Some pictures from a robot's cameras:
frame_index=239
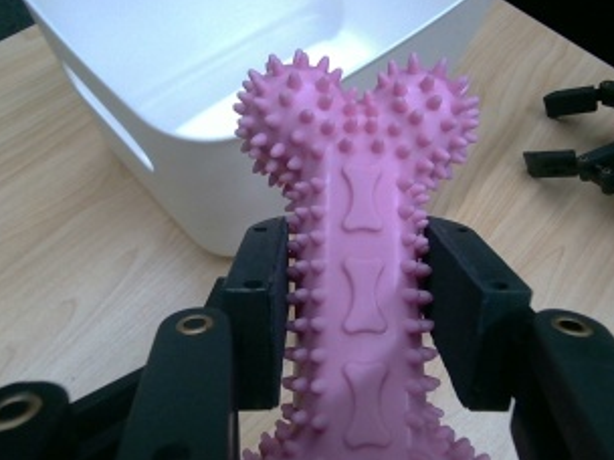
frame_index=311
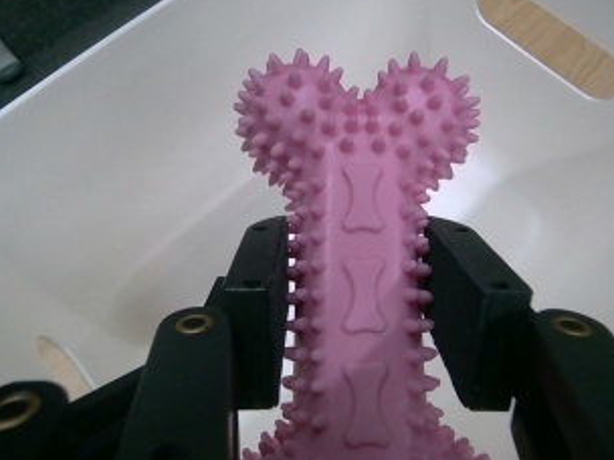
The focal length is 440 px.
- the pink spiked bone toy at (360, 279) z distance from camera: 3.0 in
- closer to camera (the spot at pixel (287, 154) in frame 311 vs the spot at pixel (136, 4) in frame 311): the spot at pixel (287, 154) in frame 311
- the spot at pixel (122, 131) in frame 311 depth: 7.2 in
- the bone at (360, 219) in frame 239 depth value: 3.2 in
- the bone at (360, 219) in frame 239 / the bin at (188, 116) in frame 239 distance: 12.1 in
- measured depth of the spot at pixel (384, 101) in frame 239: 3.5 in
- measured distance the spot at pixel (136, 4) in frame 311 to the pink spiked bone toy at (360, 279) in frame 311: 53.3 in
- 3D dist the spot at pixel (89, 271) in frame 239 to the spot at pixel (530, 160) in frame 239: 13.5 in
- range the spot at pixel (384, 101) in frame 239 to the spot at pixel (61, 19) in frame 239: 10.2 in
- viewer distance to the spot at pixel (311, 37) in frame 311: 8.8 in
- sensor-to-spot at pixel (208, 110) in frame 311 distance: 8.3 in
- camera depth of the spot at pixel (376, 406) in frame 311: 2.7 in
